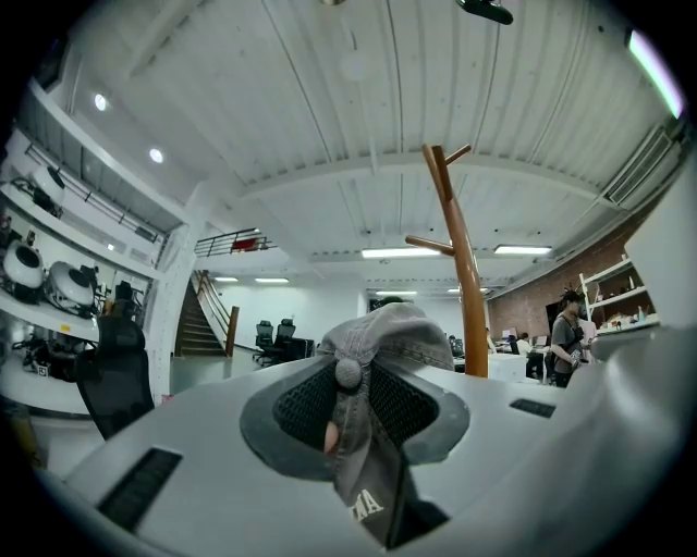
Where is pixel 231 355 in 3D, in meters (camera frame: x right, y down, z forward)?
(-2.880, 1.894, 3.232)

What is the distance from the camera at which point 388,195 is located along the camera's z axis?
1837 mm

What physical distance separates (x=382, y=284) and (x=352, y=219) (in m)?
2.836

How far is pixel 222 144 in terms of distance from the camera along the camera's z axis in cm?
113.4

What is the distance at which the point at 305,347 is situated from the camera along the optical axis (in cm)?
363.7

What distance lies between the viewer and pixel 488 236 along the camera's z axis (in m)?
2.301

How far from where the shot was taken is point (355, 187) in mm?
1773

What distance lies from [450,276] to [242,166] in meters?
4.981

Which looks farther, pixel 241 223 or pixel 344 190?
pixel 241 223

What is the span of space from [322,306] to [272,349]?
1.629 metres

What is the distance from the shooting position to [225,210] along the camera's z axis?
325.8cm

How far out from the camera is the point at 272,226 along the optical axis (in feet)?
7.706

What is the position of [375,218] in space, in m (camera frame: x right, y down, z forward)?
(0.345, -0.845, 2.267)

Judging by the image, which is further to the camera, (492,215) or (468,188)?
(492,215)

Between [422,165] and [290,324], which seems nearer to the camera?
[422,165]

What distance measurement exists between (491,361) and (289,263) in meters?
3.979

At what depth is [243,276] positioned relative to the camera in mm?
4848

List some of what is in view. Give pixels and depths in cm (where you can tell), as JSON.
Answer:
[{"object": "coat stand", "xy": [466, 282], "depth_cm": 21.0}, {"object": "cap", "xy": [383, 333]}]
